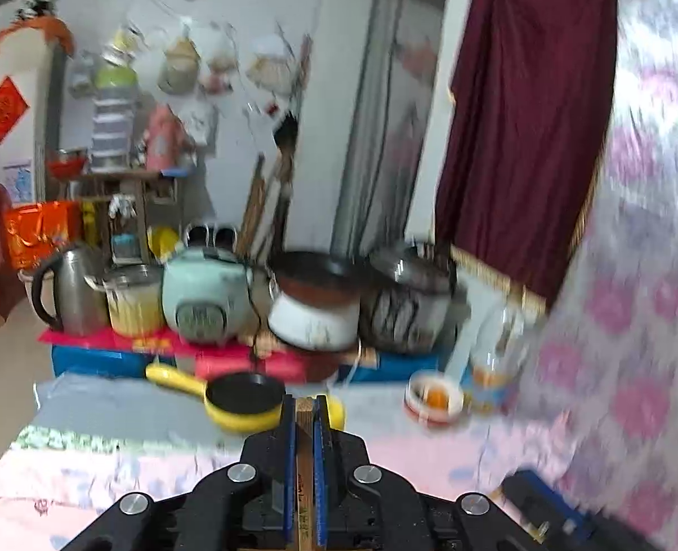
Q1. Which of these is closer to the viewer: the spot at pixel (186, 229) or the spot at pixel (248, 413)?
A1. The spot at pixel (248, 413) is in front.

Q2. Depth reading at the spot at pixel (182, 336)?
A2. I'd estimate 735 millimetres.

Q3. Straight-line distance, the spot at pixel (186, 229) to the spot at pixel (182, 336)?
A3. That's roughly 1487 millimetres.

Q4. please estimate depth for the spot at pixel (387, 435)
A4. Depth: 556 millimetres.

